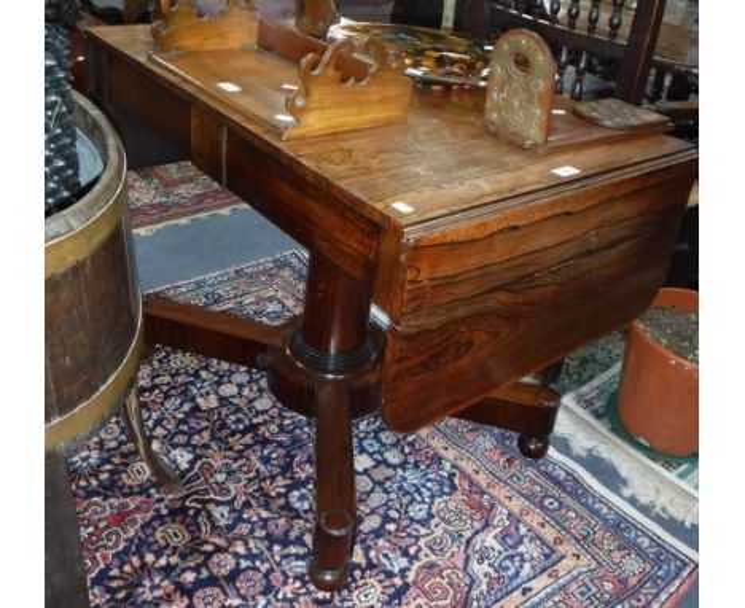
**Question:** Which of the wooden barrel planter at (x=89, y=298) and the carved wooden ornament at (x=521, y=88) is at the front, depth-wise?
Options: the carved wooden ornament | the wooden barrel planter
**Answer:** the wooden barrel planter

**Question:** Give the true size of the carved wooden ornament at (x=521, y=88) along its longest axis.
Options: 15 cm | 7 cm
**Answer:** 15 cm

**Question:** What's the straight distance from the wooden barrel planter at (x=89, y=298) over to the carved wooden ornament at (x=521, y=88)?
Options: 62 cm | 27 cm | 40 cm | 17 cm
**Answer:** 62 cm

